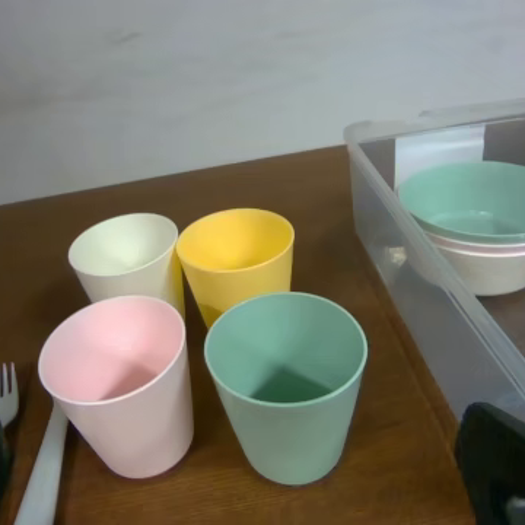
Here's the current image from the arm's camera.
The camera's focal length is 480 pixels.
- Would rotating the camera to the left push the pink cup at 114,352 further from the centre of view?
- no
- Which way does the pink cup at 114,352 slide in the picture if it's pulled toward the yellow cup at 238,241, right or left?
- right
- Is a right pan the correct fix for the bowl at 487,203 being off-centre?
- yes
